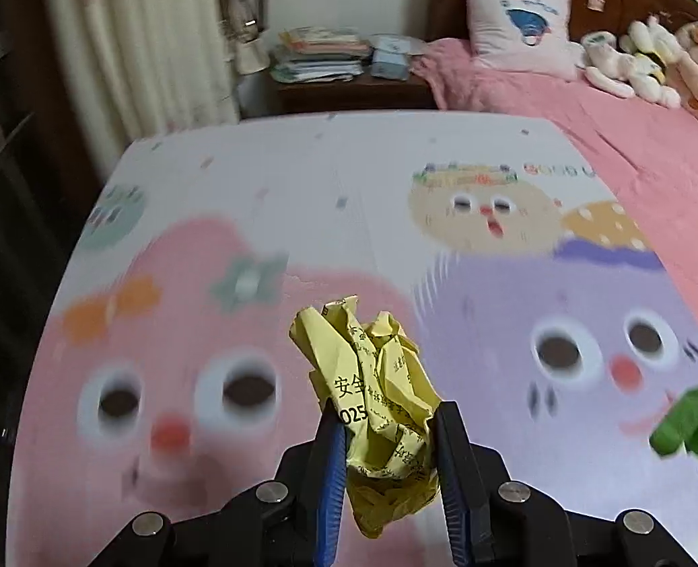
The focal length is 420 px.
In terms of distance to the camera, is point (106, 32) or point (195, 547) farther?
point (106, 32)

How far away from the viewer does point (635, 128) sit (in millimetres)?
919

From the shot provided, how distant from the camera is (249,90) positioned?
125.1 cm

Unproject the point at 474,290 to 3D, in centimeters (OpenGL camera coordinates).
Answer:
(10.6, -0.6, -34.1)

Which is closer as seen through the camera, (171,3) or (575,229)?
(575,229)

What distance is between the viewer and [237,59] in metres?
0.97

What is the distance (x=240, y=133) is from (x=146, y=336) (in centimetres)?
32.9

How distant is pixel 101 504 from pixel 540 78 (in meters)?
1.38

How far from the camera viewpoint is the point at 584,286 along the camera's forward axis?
0.34 meters

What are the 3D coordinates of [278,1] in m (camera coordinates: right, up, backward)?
(-0.260, 0.964, -1.167)

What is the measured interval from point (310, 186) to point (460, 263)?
0.18 meters

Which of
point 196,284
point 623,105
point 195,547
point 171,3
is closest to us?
point 195,547

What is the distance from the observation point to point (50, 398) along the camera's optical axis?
0.28m

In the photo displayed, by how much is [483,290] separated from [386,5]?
1.34 m

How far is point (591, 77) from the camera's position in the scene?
111.8 cm

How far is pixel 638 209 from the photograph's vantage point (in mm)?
656

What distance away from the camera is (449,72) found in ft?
3.52
